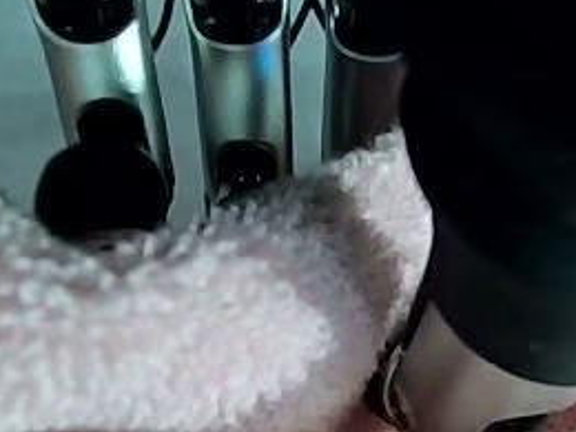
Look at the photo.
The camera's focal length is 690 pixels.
**Question:** How far into the scene is the surface at (289, 173), counting from the camera?
**Answer:** 6.0 inches

**Question:** If I'm looking through this camera, how far away is the surface at (541, 408)?
**Answer:** 3.1 inches

**Question:** How far back from the lens is the surface at (574, 309)?
**Answer:** 2.9 inches

**Question:** Give the depth of the surface at (574, 184) relative to the camera.
**Answer:** 2.5 inches

